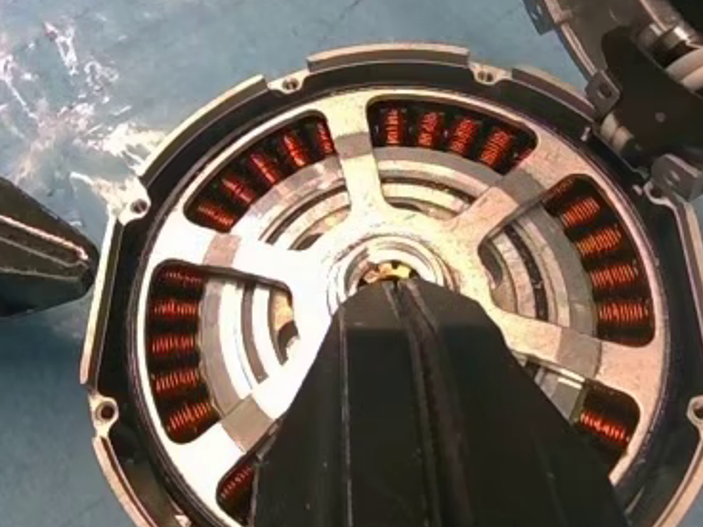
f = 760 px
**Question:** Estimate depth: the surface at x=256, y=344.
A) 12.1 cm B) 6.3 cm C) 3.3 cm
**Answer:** A

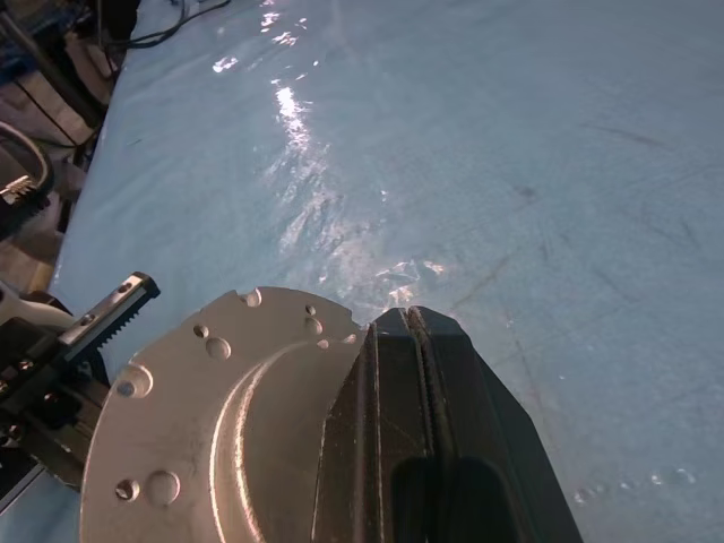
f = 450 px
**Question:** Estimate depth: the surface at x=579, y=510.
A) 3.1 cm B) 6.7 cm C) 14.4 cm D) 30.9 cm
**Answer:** C

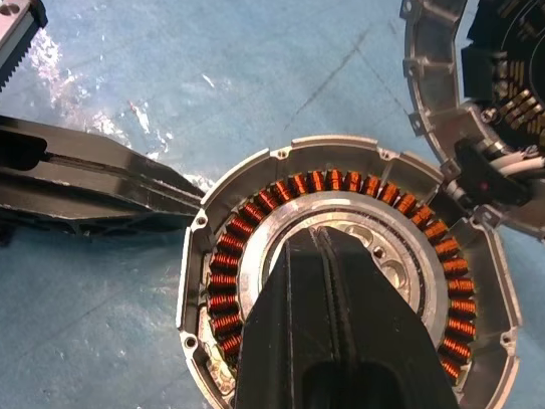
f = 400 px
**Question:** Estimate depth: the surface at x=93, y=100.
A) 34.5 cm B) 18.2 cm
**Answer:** B

